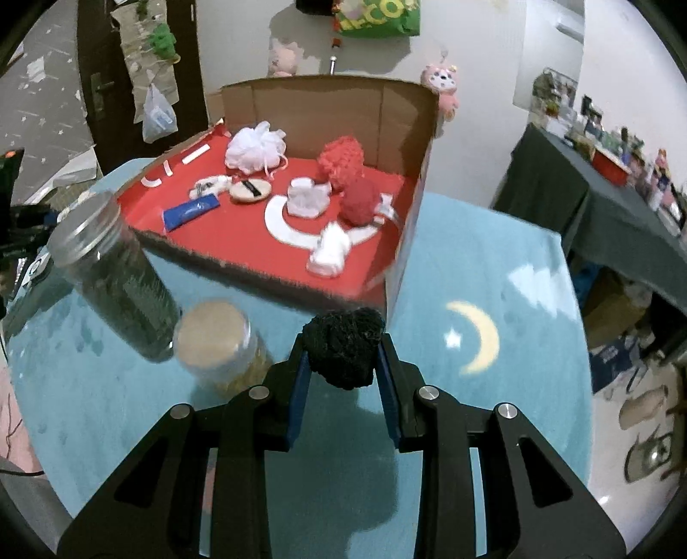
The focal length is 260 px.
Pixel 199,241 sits 25.6 centimeters from the camera.
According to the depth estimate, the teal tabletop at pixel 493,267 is 24.2 centimeters from the camera.
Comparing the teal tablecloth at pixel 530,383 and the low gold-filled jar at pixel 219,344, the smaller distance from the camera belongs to the low gold-filled jar.
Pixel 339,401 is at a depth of 15.7 centimeters.
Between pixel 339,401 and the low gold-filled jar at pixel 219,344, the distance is 9.1 centimeters.
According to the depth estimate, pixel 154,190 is 29.7 centimeters from the camera.
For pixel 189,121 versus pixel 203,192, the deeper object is pixel 189,121.
